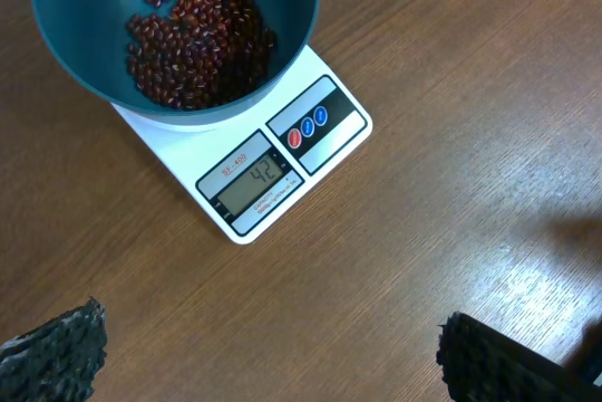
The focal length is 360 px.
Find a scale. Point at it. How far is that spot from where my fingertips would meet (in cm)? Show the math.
Where the fingertips would meet: pixel (275, 330), depth: about 9.5 cm
Scale: pixel (248, 165), depth: about 28.5 cm
Ahead = object depth - fingertip depth = 28.5 - 9.5 = 19.0 cm
Right of the fingertips: about -2.4 cm
Down from the fingertips: about -6.2 cm
Straight-line distance = sqrt(ahead^2 + right^2 + down^2) = sqrt(19.0^2 + (-2.4)^2 + (-6.2)^2) = 20.1 cm
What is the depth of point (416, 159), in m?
0.318
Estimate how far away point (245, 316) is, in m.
0.288
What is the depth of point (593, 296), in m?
0.311
